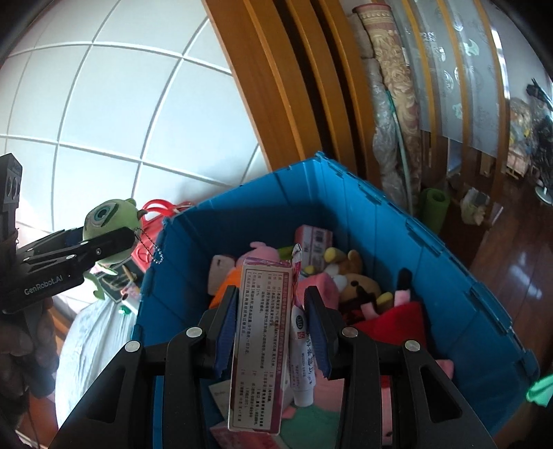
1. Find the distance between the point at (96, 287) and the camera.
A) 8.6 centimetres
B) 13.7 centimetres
B
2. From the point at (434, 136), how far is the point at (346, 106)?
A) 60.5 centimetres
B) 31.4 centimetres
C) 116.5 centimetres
A
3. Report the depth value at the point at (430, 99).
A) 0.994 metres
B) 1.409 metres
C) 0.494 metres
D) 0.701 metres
D
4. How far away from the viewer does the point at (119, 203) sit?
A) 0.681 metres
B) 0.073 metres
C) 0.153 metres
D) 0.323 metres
C
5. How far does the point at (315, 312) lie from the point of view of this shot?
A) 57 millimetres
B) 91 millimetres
B
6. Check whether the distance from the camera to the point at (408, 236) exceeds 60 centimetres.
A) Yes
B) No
B
